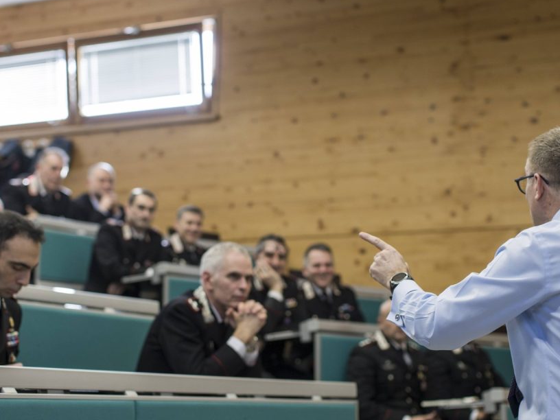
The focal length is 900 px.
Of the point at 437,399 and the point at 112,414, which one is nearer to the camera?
the point at 112,414

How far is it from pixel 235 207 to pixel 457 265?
6.32 feet

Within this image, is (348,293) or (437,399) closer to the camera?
(437,399)

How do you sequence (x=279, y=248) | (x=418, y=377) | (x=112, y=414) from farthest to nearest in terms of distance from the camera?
(x=279, y=248) → (x=418, y=377) → (x=112, y=414)

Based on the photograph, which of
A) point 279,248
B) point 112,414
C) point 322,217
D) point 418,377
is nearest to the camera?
point 112,414

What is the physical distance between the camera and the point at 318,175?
24.2 feet

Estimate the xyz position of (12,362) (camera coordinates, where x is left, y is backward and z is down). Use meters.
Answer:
(0.83, -2.80, 0.47)

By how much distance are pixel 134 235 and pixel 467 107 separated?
2.81 metres

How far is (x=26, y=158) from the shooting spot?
8179 millimetres

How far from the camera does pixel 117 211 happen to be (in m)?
6.83

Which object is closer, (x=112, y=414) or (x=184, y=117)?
(x=112, y=414)

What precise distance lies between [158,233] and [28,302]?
2.63 meters

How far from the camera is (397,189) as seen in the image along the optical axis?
707cm

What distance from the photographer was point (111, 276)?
5.29 metres

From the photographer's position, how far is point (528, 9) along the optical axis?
22.7ft

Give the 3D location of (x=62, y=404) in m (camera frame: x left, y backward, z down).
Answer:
(0.53, -2.18, 0.47)

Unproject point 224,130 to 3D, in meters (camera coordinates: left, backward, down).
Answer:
(0.47, -7.74, -0.69)

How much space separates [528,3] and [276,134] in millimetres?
2224

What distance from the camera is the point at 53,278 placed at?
208 inches

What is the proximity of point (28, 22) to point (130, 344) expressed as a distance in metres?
5.61

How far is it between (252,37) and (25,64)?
227 centimetres

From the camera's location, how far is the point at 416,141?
279 inches

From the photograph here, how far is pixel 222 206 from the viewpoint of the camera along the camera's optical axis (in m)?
7.62
